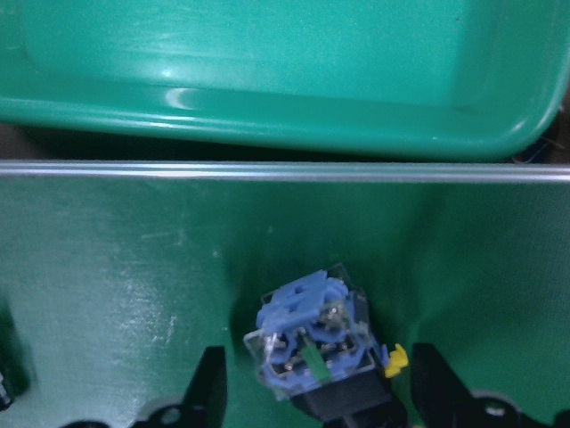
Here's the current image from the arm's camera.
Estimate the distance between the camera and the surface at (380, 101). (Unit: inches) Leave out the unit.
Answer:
7.2
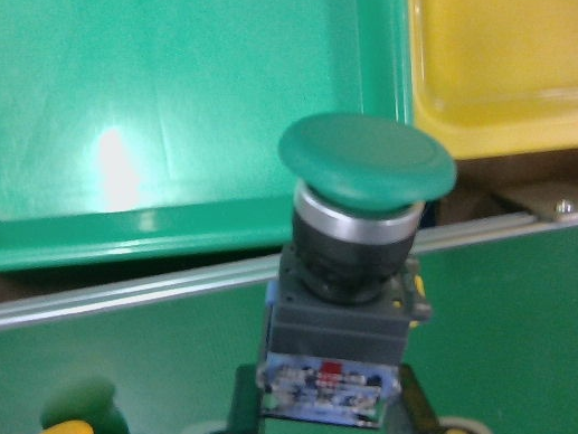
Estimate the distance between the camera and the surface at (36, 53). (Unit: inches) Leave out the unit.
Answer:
10.4
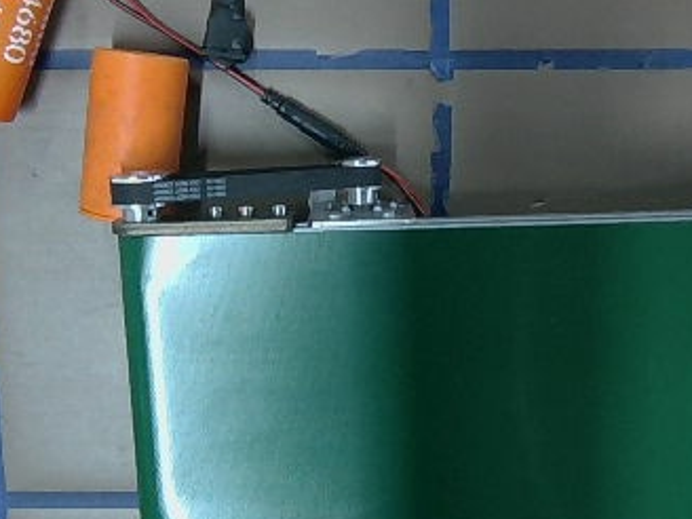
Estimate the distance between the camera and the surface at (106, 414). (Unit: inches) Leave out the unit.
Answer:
21.0
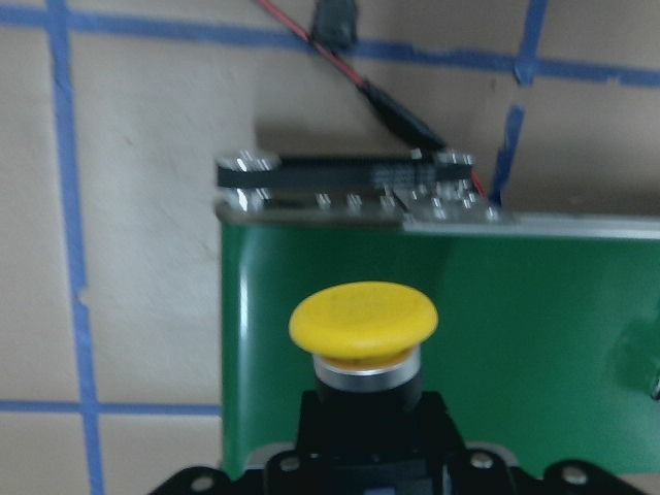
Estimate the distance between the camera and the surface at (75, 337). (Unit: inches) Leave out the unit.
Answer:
11.6
